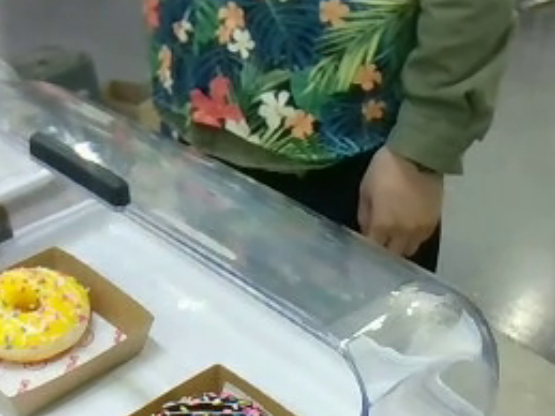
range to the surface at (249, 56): 0.78 metres.
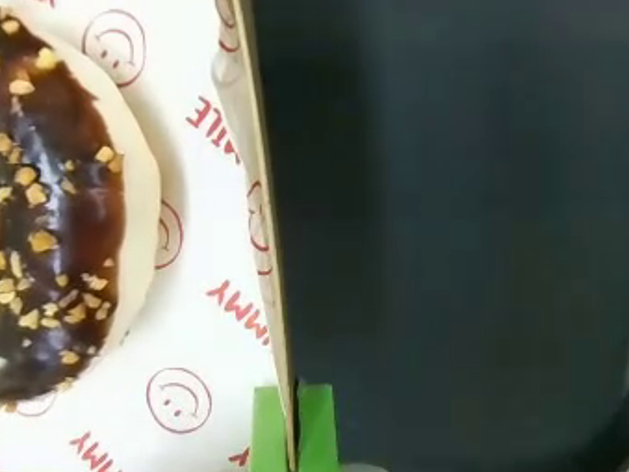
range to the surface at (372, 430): 0.24 metres.
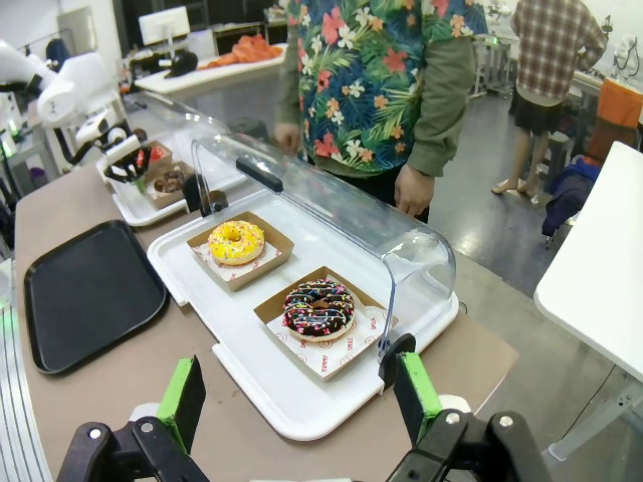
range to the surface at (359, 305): 0.49 metres.
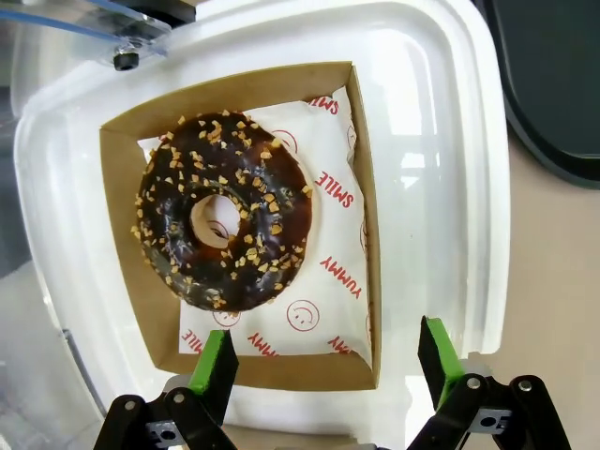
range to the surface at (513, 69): 0.13 metres.
